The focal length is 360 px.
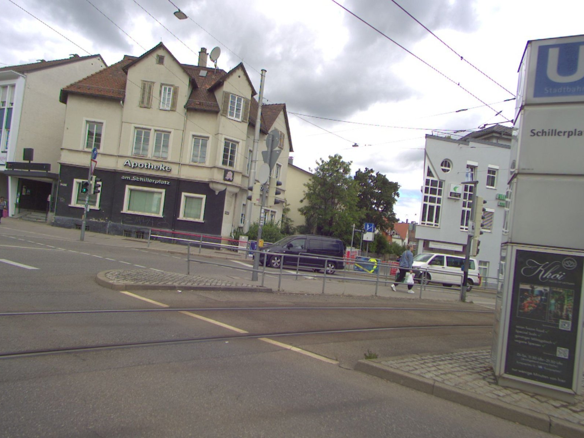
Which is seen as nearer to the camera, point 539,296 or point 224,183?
point 539,296

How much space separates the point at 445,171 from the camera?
32715 mm

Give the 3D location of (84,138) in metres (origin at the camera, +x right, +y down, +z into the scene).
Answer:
(-13.90, -5.20, 23.90)

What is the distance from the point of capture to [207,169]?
24.4 m

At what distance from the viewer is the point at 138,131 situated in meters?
25.2

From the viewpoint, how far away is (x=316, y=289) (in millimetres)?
10145

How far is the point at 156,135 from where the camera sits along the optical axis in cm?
2431

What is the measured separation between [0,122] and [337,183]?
28.6 m

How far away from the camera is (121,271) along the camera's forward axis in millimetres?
7979

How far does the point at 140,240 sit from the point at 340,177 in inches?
808

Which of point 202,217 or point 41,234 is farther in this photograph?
point 202,217

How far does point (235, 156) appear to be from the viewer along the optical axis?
25.1 meters

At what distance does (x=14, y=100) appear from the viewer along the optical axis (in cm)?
2589

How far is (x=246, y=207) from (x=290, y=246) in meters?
8.45

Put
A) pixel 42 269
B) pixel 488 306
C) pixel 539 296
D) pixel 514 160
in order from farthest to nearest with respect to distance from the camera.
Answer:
pixel 488 306 > pixel 42 269 > pixel 514 160 > pixel 539 296

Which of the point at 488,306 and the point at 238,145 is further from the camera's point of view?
the point at 238,145

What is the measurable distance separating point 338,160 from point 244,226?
15879mm

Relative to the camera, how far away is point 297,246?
19.4 metres

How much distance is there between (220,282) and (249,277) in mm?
2885

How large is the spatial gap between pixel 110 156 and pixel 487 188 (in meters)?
27.6

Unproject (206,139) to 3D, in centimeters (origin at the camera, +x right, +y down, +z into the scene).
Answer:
(-586, -522, 2467)

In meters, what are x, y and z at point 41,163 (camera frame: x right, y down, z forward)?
(-19.50, -4.14, 27.62)

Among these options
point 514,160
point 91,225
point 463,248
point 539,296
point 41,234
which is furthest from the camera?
point 463,248
